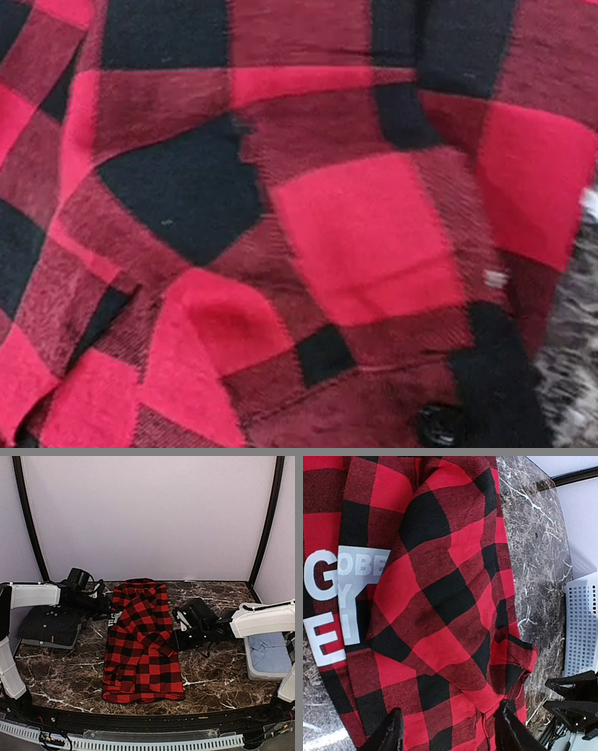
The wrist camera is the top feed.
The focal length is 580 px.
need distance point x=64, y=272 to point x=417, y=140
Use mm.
128 millimeters
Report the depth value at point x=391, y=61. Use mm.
159 millimeters
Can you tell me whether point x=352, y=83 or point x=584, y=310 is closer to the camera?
Point x=584, y=310
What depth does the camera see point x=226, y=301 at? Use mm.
153 millimeters
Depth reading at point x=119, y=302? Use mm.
179 millimeters
